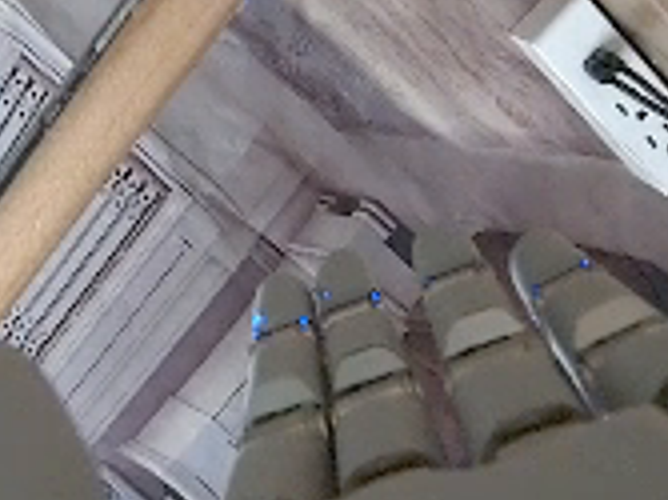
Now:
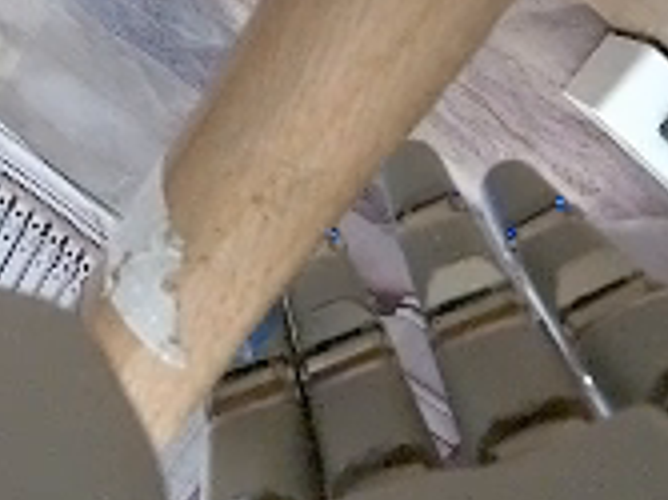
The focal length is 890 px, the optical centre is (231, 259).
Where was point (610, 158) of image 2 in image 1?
[545, 96]
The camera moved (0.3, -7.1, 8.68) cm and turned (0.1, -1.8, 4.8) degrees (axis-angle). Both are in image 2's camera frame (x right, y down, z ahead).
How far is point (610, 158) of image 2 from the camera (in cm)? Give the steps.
In image 1: (545, 96)
Lens distortion: small, but non-square pixels can throw off triangulation
Estimated depth ~ 57.6 cm
